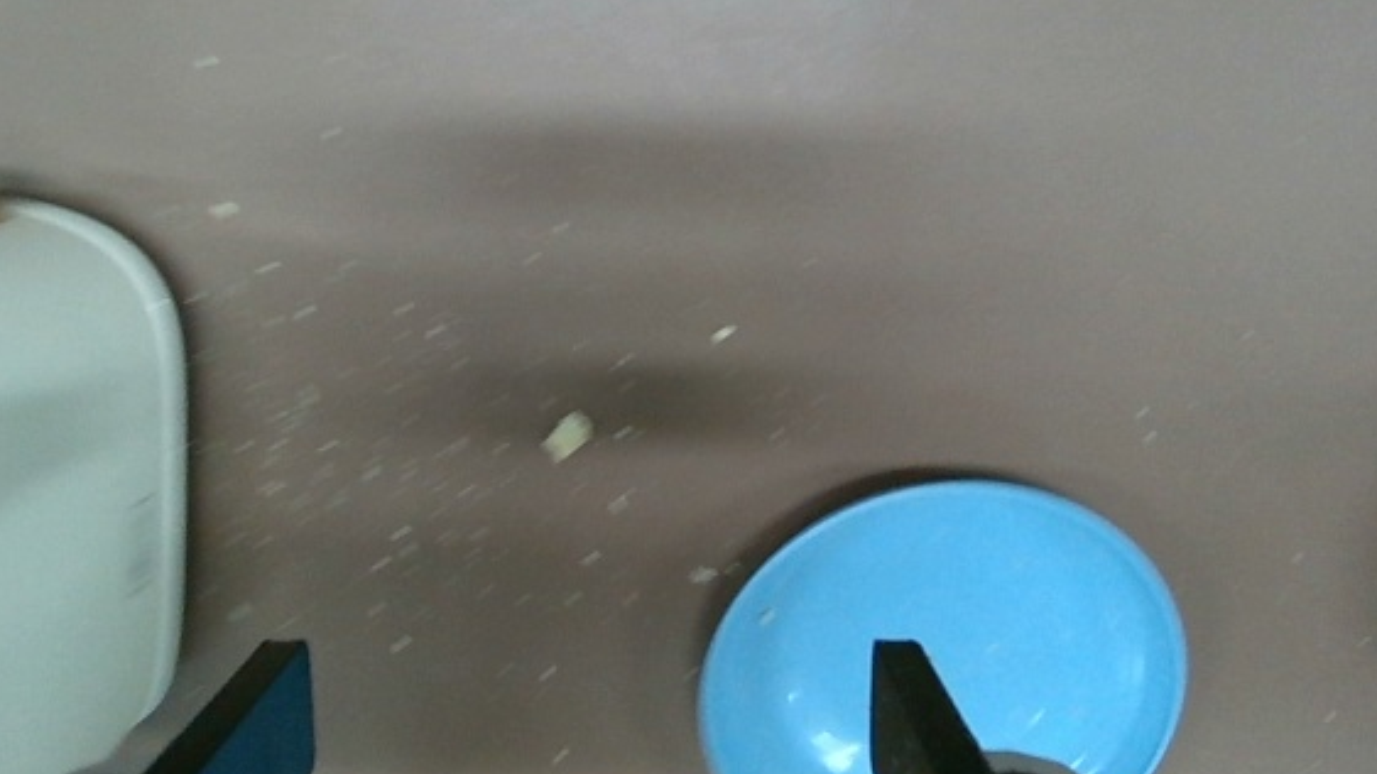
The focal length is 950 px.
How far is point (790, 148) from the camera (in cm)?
35.6
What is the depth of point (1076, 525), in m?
0.377
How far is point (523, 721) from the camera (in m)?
0.424
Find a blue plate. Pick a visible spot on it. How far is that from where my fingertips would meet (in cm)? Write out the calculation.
Where the fingertips would meet: at (595, 661), depth ≈ 16.4 cm
Blue plate: at (1047, 623), depth ≈ 40.0 cm
Forward = object depth - fingertip depth = 40.0 - 16.4 = 23.6 cm
Right of the fingertips ≈ 17.7 cm
Down from the fingertips ≈ 7.4 cm
Distance = √(forward² + right² + down²) = √(23.6² + 17.7² + 7.4²) = 30.4 cm
